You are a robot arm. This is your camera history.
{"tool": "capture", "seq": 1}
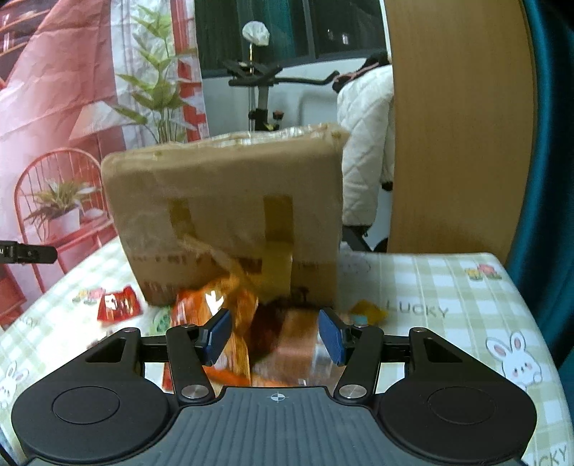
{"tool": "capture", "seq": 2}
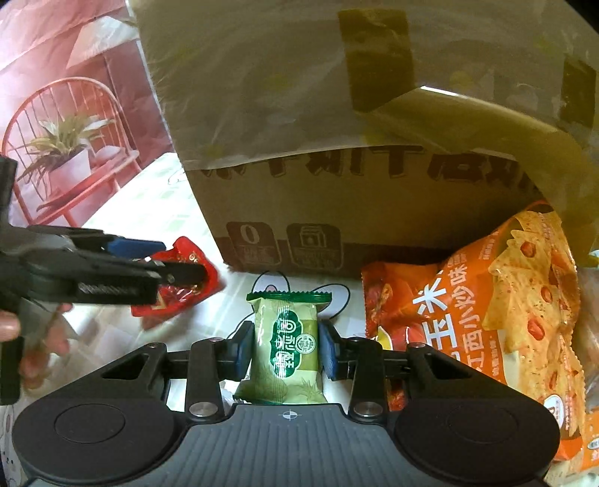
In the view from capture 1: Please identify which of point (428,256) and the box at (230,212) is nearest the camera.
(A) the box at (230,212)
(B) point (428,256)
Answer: (A)
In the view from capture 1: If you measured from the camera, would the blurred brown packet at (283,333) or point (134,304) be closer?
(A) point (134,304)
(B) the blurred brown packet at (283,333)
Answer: (B)
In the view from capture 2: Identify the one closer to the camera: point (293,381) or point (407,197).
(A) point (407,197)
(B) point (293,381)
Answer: (B)
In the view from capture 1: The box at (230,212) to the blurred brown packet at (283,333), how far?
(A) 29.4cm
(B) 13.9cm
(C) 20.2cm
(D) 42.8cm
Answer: (B)
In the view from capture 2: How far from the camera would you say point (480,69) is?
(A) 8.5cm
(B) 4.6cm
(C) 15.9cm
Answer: (A)
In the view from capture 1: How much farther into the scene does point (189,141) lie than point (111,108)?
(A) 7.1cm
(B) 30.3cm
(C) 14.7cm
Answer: (B)
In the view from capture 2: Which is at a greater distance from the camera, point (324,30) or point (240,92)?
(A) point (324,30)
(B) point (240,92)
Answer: (B)
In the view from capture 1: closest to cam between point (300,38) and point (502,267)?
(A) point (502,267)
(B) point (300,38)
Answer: (A)
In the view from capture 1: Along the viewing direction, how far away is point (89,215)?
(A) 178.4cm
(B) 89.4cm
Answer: (B)
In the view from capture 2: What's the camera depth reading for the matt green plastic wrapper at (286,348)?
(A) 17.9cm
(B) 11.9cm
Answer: (B)
